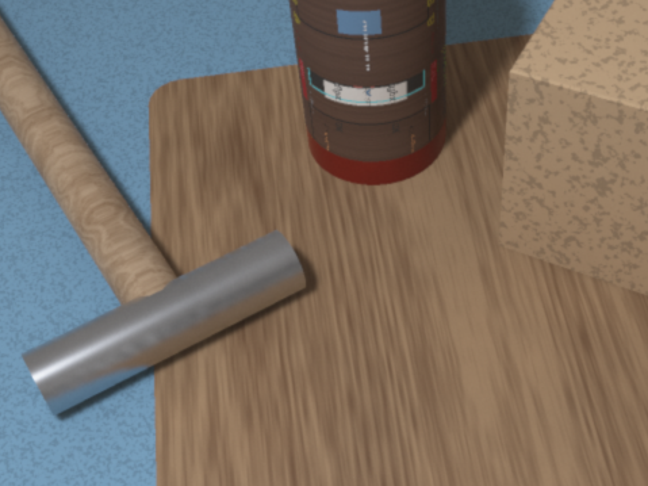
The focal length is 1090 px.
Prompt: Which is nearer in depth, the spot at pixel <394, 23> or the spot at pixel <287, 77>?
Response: the spot at pixel <394, 23>

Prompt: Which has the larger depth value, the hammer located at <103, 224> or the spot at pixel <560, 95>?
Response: the hammer located at <103, 224>

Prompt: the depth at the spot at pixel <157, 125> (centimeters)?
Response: 52.8 cm

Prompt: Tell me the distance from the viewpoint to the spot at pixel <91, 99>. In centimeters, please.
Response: 54.5 cm

